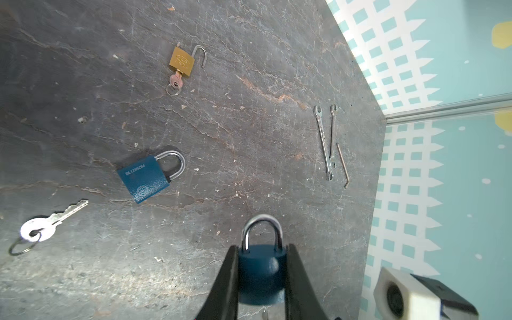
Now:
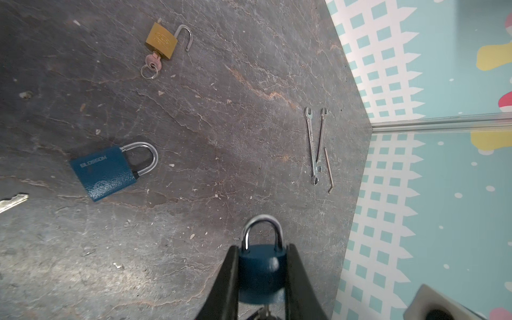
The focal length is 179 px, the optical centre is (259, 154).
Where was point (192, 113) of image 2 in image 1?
[210, 122]
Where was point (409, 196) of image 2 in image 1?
[432, 186]
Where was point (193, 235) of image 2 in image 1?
[218, 232]
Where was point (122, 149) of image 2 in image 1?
[156, 157]
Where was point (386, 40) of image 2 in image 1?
[391, 31]
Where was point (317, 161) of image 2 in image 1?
[330, 157]
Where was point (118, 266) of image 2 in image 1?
[158, 259]
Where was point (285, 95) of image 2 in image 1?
[293, 97]
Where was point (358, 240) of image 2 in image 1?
[380, 234]
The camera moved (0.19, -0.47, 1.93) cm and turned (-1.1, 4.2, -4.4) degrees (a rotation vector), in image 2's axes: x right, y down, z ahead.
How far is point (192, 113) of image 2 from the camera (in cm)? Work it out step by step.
Match in image 1: (210, 122)
Lens distortion: small
Without the rotation = (210, 122) rotated by (1.1, -4.2, 4.4) degrees = (198, 113)
Shift in x = 198 - 192 = 6 px, too small to triangulate
Depth by eye: about 22.2 cm
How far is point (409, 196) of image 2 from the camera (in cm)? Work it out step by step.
Match in image 1: (432, 186)
Lens distortion: small
Without the rotation = (432, 186) rotated by (1.1, -4.2, 4.4) degrees = (405, 192)
Shift in x = 405 - 409 = -4 px, too small to triangulate
Depth by eye: about 58.6 cm
